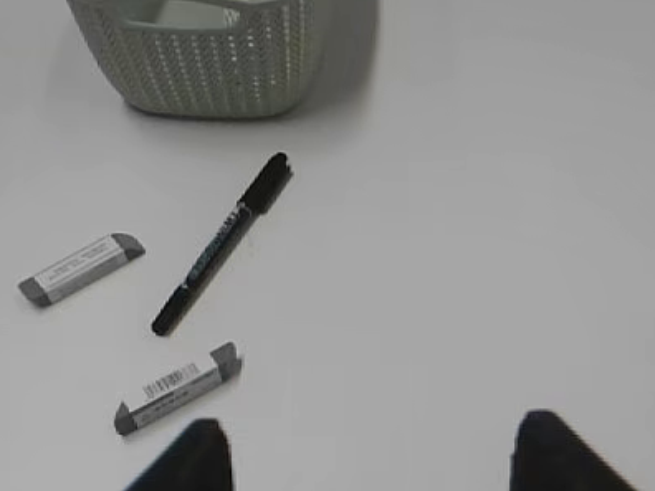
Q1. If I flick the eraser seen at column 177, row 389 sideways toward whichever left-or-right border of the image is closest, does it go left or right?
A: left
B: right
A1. A

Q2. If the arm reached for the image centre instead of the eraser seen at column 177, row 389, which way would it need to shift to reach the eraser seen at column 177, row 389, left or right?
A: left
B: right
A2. A

